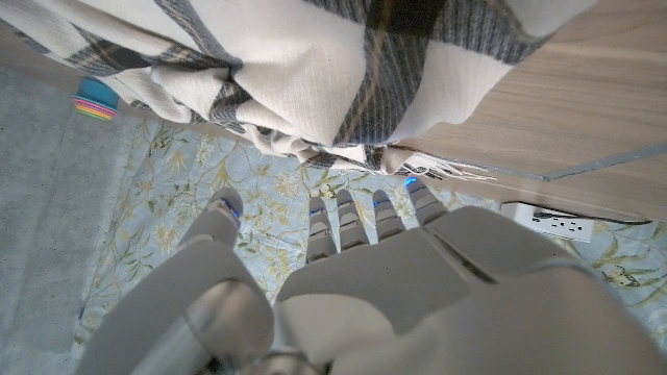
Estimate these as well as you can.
| the point at <596, 218> distance to camera (centimetres) | 45.7 |
| 3D dist the point at <596, 218> to the point at <118, 131> (centimetres) | 143.4 |
| sensor-to-point at <141, 256> distance (centimetres) | 84.5 |
| farther from lens, the point at <549, 122> or the point at <82, 244> | point at <82, 244> |
| the point at <586, 208> camera range (centimetres) | 42.2 |
